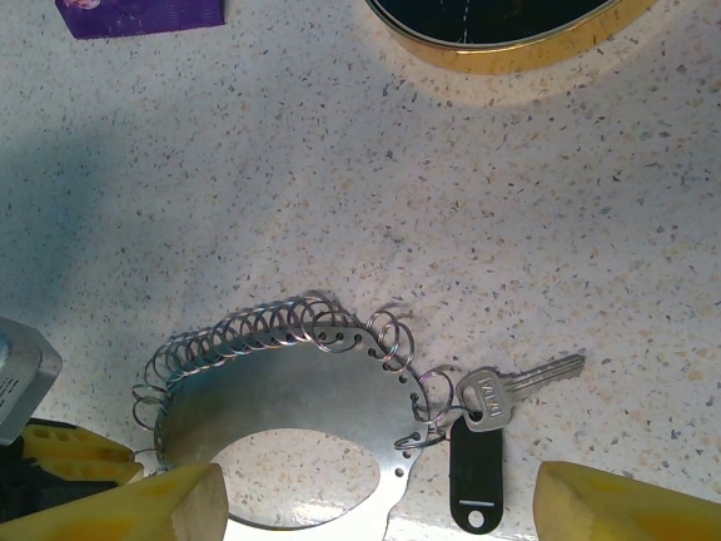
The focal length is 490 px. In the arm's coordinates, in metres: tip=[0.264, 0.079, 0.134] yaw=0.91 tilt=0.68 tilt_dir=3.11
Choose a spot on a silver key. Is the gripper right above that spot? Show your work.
Silver key: at (497, 393)
Where the gripper would land: (505, 406)
Error right in the image ≈ -0.003 m
Error up in the image ≈ 0.005 m
Image right, in the arm's axes = (cos(yaw), sin(yaw)) = (cos(0.91), sin(0.91)) = (0.614, 0.790)
Image up, in the arm's axes = (-sin(yaw), cos(yaw)) = (-0.790, 0.614)
Move = error right × image right + error up × image up = -0.003 × (0.614, 0.790) + 0.005 × (-0.790, 0.614) = (-0.006, 0.001) m
New position = tip + move = (0.264, 0.079) + (-0.006, 0.001) = (0.258, 0.080) m
Distance to move = √((-0.006)² + 0.001²) = 0.006 m
Lined up (within 0.02 m)? 0.006 < 0.02, so yes
